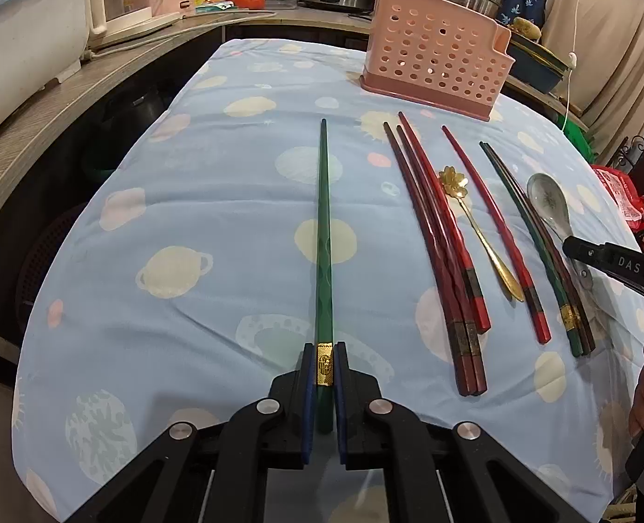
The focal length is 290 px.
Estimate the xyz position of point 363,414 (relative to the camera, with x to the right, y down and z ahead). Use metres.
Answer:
(0.011, 0.042, 0.070)

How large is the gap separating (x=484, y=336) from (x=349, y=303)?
0.081 meters

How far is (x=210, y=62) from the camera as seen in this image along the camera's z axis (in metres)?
0.342

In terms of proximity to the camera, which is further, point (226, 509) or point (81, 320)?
point (81, 320)

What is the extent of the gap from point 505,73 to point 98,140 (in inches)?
27.36

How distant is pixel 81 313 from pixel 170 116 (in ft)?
0.728

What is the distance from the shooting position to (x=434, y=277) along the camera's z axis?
158 millimetres

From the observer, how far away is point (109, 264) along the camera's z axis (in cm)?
14.0

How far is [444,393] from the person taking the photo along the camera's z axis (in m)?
0.120

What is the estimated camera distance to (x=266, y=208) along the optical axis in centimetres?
17.3

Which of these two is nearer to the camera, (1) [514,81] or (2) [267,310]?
(2) [267,310]

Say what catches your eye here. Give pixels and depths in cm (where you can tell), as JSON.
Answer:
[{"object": "pink perforated utensil holder", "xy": [436, 50], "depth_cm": 24.9}, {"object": "green chopstick", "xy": [324, 236], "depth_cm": 16.3}, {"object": "wooden counter", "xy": [45, 115]}, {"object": "gold flower spoon", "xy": [477, 226], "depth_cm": 18.9}]

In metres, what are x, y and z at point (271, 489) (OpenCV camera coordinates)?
(-0.021, 0.094, 0.089)

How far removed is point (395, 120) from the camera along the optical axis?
0.866 feet

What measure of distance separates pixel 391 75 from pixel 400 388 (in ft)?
1.103

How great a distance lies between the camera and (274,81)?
0.984 ft

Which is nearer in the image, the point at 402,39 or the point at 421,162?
the point at 421,162

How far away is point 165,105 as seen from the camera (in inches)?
19.20
